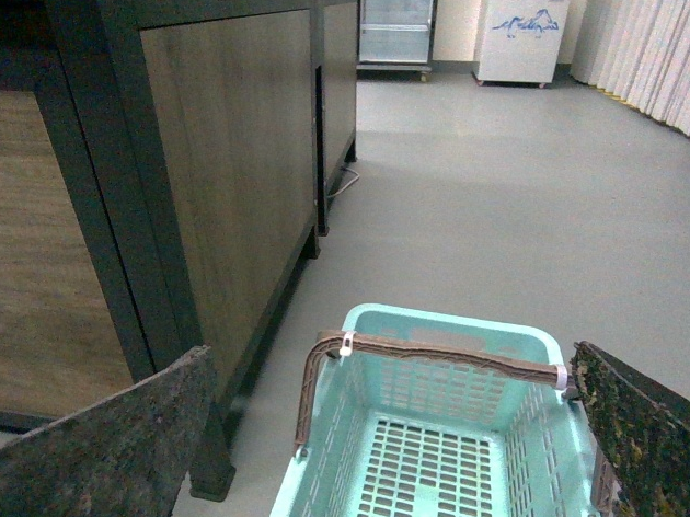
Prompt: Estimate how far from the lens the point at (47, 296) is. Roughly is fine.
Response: About 46 cm.

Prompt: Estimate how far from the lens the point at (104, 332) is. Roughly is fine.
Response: About 47 cm.

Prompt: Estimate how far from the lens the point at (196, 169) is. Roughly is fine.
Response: About 45 cm.

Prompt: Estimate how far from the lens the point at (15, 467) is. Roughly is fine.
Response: About 6 cm.

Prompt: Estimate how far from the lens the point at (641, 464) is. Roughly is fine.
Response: About 8 cm.

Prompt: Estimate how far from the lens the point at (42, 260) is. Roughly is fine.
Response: About 43 cm.

